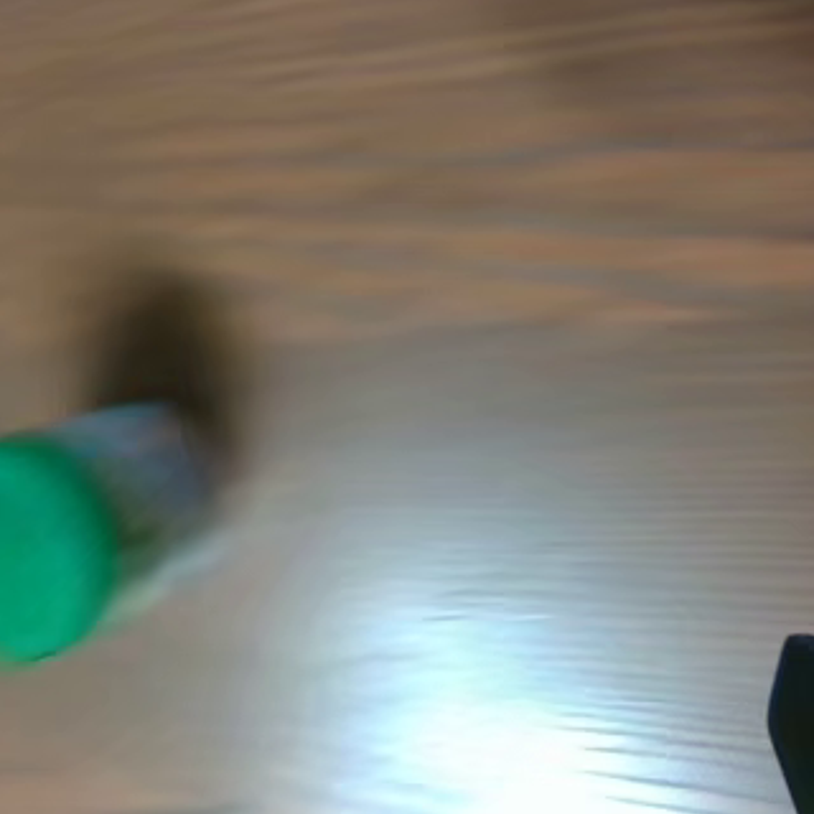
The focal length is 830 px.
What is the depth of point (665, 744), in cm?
26.7
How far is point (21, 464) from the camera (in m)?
0.232
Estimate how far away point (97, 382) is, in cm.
31.0
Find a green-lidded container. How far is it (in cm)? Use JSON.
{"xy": [67, 504], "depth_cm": 22.9}
